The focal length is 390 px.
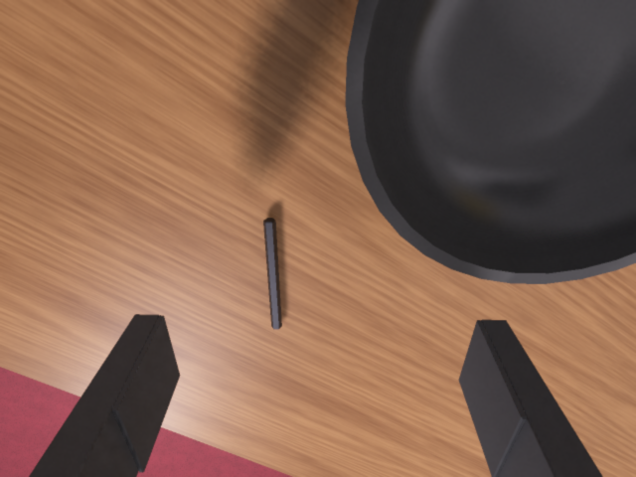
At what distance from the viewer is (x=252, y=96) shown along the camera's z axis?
9.6 centimetres

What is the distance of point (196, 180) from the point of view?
0.351ft

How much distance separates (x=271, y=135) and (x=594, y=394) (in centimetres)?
15.3

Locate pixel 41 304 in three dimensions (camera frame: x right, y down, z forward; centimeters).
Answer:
(-9.1, 2.2, 13.0)

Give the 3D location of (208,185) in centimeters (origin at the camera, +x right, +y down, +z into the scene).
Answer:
(-3.0, -1.5, 10.8)

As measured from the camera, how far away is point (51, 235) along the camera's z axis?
0.381ft

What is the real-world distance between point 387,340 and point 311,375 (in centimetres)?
3.2

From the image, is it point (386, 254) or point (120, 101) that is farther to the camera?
point (386, 254)

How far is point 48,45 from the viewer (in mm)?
90

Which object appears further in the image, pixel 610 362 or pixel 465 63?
pixel 610 362

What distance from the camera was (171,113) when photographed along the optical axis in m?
0.098

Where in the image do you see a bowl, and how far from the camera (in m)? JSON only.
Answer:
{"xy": [500, 131], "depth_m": 0.095}

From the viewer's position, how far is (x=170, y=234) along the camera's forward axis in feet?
0.379

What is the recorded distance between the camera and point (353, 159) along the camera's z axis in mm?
104

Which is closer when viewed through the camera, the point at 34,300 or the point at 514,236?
the point at 514,236

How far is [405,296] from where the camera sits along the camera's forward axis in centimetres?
12.7

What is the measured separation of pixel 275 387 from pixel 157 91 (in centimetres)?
10.9

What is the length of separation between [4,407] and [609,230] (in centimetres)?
202.7
